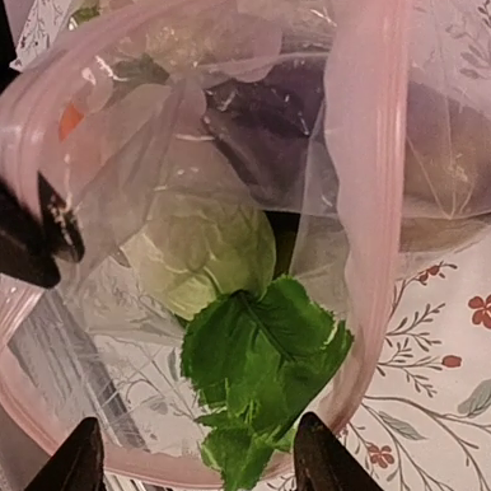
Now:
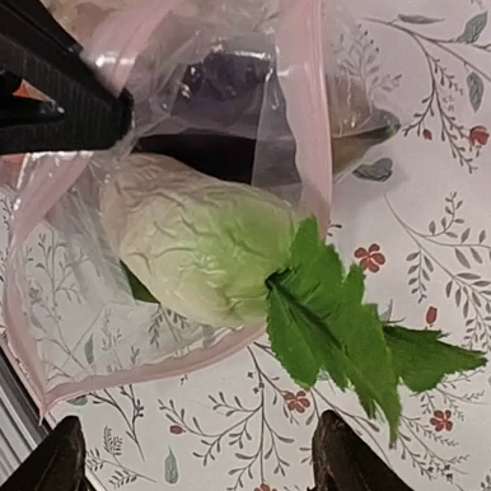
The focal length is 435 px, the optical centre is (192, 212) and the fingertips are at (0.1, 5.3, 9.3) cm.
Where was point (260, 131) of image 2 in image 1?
[306, 204]
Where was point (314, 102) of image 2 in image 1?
[381, 181]
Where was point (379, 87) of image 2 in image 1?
out of view
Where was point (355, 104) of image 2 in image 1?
[473, 160]
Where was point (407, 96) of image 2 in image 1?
out of view
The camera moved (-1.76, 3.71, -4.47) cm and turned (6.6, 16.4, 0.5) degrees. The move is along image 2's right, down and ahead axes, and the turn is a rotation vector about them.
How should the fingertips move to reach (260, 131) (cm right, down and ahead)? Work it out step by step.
Same point in image 1: (306, 204)
Lens distortion: small
Corrected for the turn = (306, 204) rotated by (-6.6, -16.4, -0.5) degrees = (179, 254)
Shift in y = 254 - 131 = 123 px
Pixels from centre = 254 - 212 = 42 px
Depth = (focal length * move down - pixels from centre * move ahead) / shift = (435 * 3.71 - 42 * (-4.47)) / 123 = (1613.85 - (-187.74)) / 123 = 1801.59 / 123 = 14.6 cm
Right of the camera = (x - centre x) * depth / focal length = (260 - 192) * 14.6 / 435 = 2.3 cm
Down from the camera = (y - centre y) * depth / focal length = (131 - 212) * 14.6 / 435 = -2.7 cm
Offset = (right, down, depth) - fingertips = (2.3, -2.7, 14.6) - (0.1, 5.3, 9.3) = (2.2, -8.0, 5.3) cm
If I closed now, would that point be between the fingertips? no
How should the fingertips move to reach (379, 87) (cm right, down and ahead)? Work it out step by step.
Same point in image 1: out of view, so can't triangulate
Estimated depth: about 23.1 cm
Right of the camera: about 10.9 cm
Down from the camera: about -7.4 cm
Offset = (right, down, depth) - fingertips = (10.9, -7.4, 23.1) - (0.1, 5.3, 9.3) = (10.8, -12.7, 13.8) cm
If I closed now, would that point be between the fingertips? no
